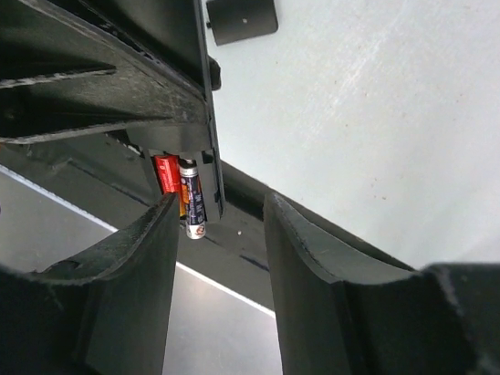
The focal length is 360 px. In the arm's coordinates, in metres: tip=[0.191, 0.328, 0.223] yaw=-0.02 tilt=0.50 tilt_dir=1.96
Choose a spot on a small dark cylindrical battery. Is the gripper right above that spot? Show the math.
Small dark cylindrical battery: pixel (192, 196)
Where the gripper would land: (269, 84)
Offset right in the picture ~ -0.017 m
Offset up in the picture ~ -0.008 m
Picture right, in the arm's axes = (cos(yaw), sin(yaw)) = (cos(-0.02), sin(-0.02)) = (1.000, -0.020)
Picture up, in the arm's axes = (-sin(yaw), cos(yaw)) = (0.020, 1.000)
Move = offset right * picture right + offset up * picture up = -0.017 * (1.000, -0.020) + (-0.008) * (0.020, 1.000) = (-0.017, -0.008) m
Goal = tip + move = (0.191, 0.328) + (-0.017, -0.008) = (0.174, 0.320) m
Length of the move = sqrt((-0.017)**2 + (-0.008)**2) = 0.019 m
Lined up (within 0.02 m)? 0.019 < 0.02, so yes
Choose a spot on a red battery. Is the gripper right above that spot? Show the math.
Red battery: pixel (168, 167)
Where the gripper would land: (269, 84)
Offset right in the picture ~ -0.026 m
Offset up in the picture ~ 0.008 m (measured parallel to the ground, though from here the point appears below the landing spot)
Picture right, in the arm's axes = (cos(yaw), sin(yaw)) = (cos(-0.02), sin(-0.02)) = (1.000, -0.020)
Picture up, in the arm's axes = (-sin(yaw), cos(yaw)) = (0.020, 1.000)
Move = offset right * picture right + offset up * picture up = -0.026 * (1.000, -0.020) + 0.008 * (0.020, 1.000) = (-0.026, 0.009) m
Goal = tip + move = (0.191, 0.328) + (-0.026, 0.009) = (0.165, 0.337) m
Length of the move = sqrt((-0.026)**2 + 0.009**2) = 0.028 m
Lined up (within 0.02 m)? 0.028 >= 0.02, so no
